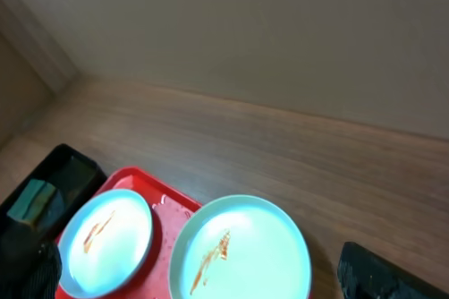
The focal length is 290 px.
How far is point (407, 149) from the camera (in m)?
0.39
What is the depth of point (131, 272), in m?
0.42
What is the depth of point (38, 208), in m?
0.60
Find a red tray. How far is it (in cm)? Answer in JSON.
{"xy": [145, 294], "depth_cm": 40.9}
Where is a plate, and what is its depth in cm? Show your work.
Pixel: (241, 265)
Opposite edges: (172, 252), (308, 252)
Span in the image = 308 - 172 = 136 px
Actual span ~ 18.1 cm
Depth = focal length * actual span / span in the image = 290 * 18.1 / 136 = 38.6 cm
